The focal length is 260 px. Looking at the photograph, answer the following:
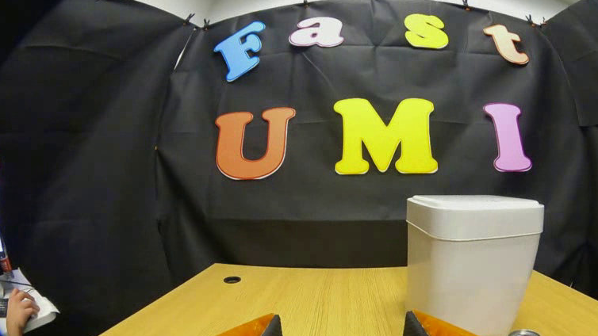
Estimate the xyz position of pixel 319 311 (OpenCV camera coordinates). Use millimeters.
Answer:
(31, 333, 442)

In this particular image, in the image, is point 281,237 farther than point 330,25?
No

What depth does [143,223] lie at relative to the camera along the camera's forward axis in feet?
2.502

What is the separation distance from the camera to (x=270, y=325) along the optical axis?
0.114m

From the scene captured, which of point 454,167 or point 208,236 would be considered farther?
point 208,236

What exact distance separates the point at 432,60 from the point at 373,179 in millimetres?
592

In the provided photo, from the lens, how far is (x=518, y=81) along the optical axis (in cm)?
67.7

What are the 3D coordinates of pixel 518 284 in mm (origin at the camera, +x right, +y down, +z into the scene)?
(301, 170, 215)

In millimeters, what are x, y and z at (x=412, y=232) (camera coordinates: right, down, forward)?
(183, 115, 365)

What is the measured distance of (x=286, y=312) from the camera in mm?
445

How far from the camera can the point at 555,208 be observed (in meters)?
0.518

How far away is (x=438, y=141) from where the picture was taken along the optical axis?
729mm

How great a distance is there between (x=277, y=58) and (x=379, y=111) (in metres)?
0.467

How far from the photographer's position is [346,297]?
0.498 metres

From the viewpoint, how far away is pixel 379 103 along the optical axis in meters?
0.793

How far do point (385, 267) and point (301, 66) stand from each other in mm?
840

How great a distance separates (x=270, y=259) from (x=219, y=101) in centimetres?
67.4

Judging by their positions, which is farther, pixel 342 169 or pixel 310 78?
pixel 310 78

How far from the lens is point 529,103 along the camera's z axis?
63.7 cm

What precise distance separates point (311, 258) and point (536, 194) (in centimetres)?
81.5

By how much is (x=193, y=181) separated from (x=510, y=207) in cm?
87.1
